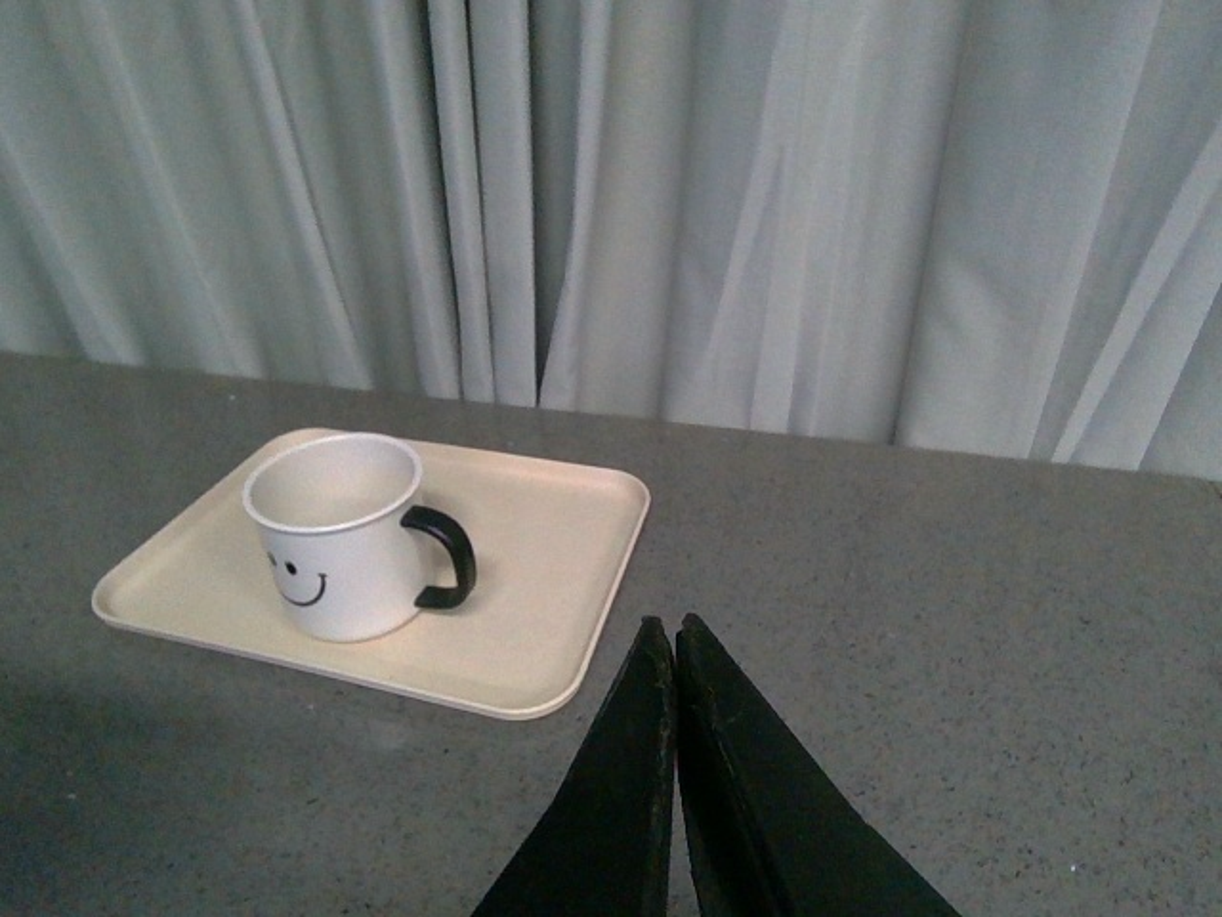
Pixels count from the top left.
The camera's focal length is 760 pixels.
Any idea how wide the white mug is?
0.087 m

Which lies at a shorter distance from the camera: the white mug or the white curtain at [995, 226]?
the white mug

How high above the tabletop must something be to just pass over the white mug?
0.090 m

